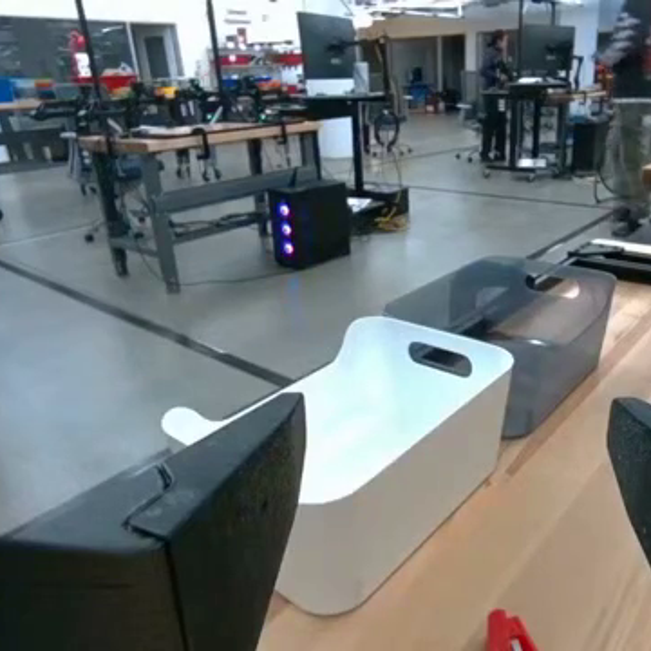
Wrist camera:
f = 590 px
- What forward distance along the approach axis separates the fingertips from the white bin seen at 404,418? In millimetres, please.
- 307 millimetres
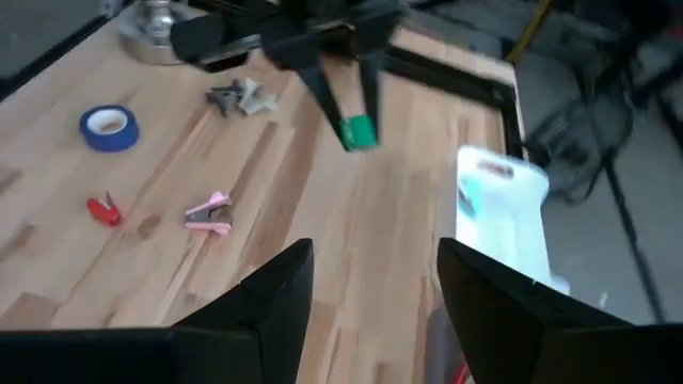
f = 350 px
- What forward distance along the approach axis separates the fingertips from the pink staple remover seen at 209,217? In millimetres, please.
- 276 millimetres
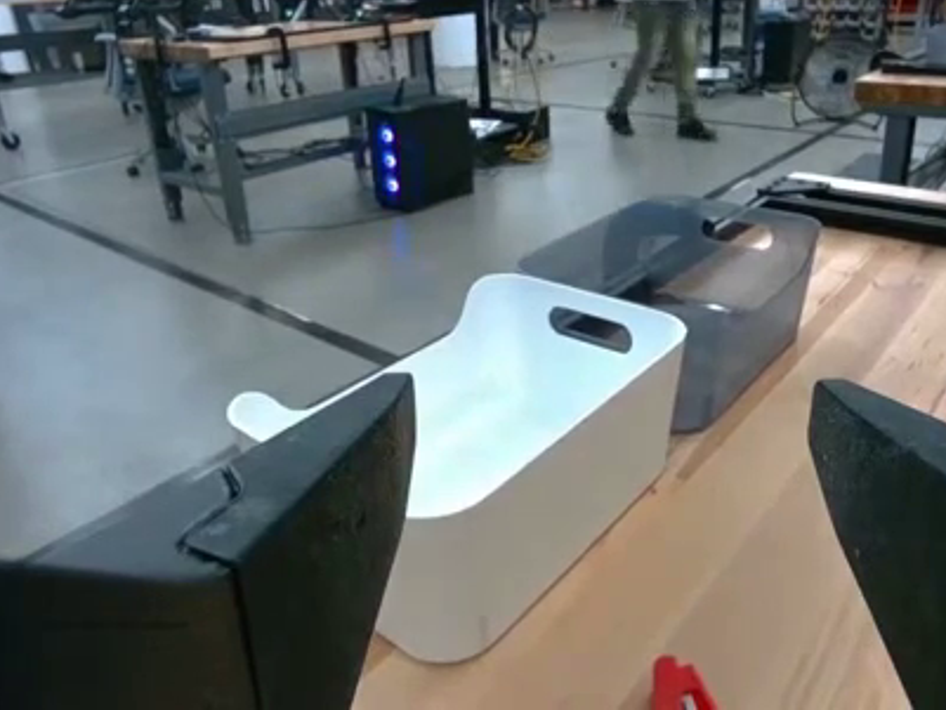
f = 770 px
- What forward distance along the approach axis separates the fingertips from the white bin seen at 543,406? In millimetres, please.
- 307 millimetres
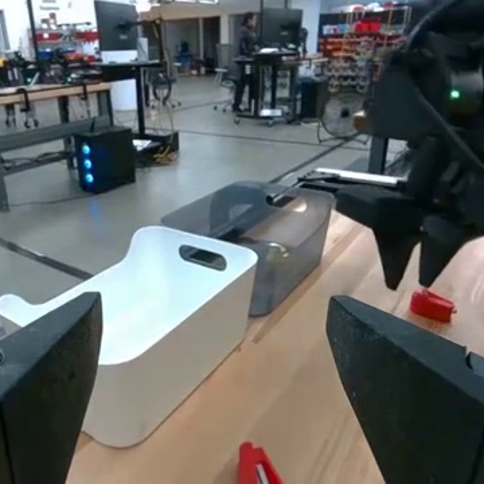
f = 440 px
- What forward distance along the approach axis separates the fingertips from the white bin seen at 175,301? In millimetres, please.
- 310 millimetres
